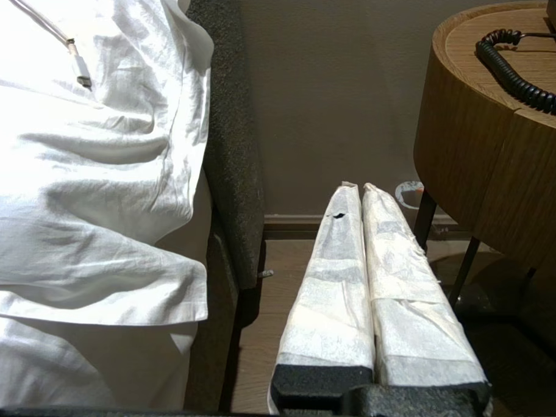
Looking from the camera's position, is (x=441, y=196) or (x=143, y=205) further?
(x=441, y=196)

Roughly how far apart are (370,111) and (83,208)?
0.63m

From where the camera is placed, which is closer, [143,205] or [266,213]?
[143,205]

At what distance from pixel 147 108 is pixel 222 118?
0.16 meters

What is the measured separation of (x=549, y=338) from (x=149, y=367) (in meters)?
0.79

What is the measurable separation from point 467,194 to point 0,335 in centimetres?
41.4

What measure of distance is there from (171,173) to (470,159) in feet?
0.99

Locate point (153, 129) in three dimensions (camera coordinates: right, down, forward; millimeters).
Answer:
(-119, -77, 405)

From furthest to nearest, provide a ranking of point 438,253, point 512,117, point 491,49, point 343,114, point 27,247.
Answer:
point 438,253
point 343,114
point 491,49
point 512,117
point 27,247

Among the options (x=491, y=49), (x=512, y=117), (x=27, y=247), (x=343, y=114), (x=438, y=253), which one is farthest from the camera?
(x=438, y=253)

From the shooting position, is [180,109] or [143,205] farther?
[180,109]

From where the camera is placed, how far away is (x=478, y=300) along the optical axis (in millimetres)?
825

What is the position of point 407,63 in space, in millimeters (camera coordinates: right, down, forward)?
(241, -269, 708)

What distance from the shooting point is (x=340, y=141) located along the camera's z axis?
0.85 meters

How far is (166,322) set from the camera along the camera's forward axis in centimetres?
30.3

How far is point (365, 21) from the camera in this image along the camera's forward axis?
66.5cm

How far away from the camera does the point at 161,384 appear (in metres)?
0.39

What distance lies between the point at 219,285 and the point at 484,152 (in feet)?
1.44

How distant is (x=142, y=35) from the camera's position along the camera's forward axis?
0.42m

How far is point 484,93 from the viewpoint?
1.138ft

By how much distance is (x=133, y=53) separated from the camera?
0.40 meters

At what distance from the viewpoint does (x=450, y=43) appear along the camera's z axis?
45.9cm

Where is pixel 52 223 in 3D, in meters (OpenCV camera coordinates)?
(-0.139, 0.010, 0.262)
